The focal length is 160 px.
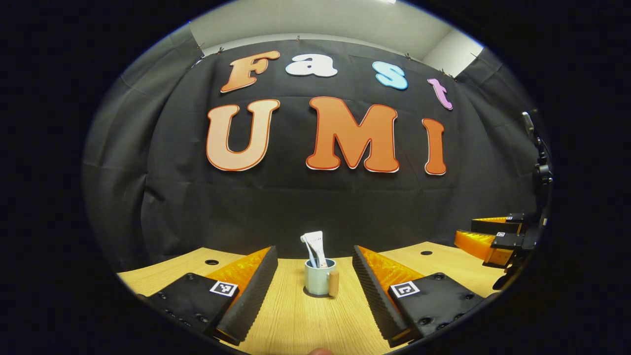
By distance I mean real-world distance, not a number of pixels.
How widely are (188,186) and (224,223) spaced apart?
23.8cm

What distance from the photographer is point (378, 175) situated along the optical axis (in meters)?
0.57

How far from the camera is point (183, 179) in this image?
493 millimetres

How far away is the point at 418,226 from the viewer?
605 millimetres

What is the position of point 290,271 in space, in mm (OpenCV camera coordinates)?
(-88, 359, 464)

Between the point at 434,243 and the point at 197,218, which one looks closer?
the point at 197,218

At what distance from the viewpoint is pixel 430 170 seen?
1.863 ft

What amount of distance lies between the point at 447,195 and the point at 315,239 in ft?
2.29

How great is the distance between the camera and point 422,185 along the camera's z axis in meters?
0.59

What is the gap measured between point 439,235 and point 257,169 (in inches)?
37.34

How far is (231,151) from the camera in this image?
512 millimetres

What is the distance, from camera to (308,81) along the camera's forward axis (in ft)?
1.75

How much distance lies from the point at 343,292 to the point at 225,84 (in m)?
1.03

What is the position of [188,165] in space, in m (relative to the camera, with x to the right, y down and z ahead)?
(-0.531, -0.074, 0.499)

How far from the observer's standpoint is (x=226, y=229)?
533 millimetres

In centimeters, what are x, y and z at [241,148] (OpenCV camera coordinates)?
(-26.9, -13.5, 51.5)

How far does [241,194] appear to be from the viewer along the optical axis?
530 millimetres

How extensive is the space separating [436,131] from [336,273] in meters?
0.77

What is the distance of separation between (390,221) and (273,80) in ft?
2.78
